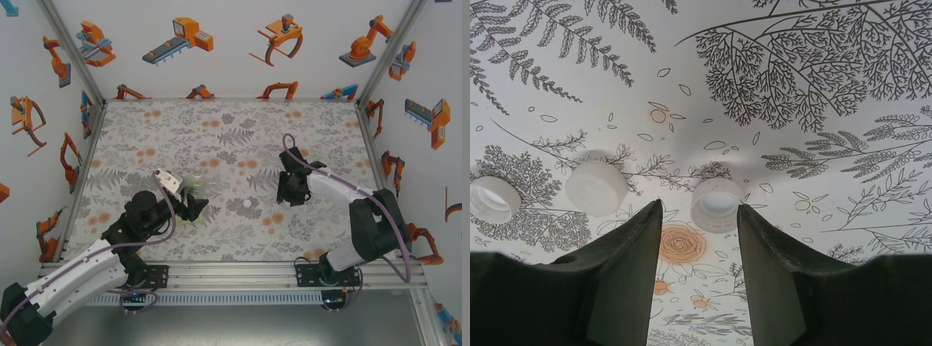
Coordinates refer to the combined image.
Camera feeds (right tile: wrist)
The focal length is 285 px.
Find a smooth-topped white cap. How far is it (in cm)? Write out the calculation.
Pixel: (596, 187)
Endpoints: (576, 168), (617, 209)
Span in pixels = sqrt((617 - 576)^2 + (209 - 168)^2) = 58 px
Actual span ≈ 3.2 cm
Depth = focal length * actual span / span in pixels = 285 * 3.2 / 58 = 15.7 cm
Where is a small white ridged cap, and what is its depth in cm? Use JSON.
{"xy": [717, 204], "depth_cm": 16.1}
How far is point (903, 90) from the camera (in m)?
0.121
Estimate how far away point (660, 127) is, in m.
0.143
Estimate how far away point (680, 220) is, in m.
0.179
